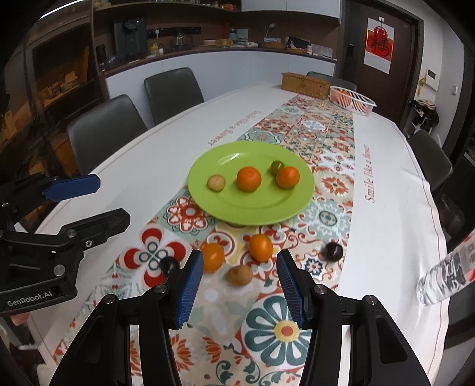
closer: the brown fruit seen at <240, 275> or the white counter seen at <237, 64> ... the brown fruit
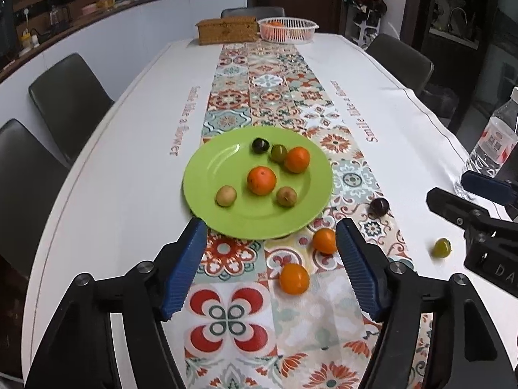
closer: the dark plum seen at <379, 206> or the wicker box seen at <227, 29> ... the dark plum
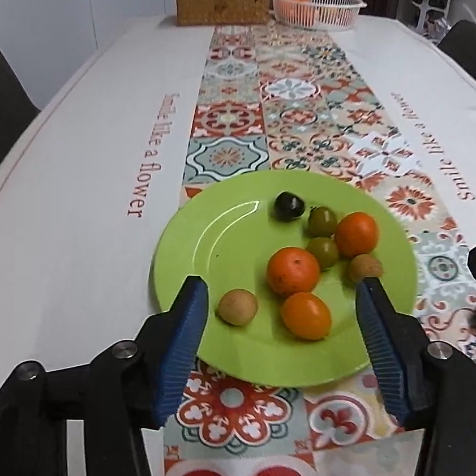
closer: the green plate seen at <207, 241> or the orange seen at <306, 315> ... the orange
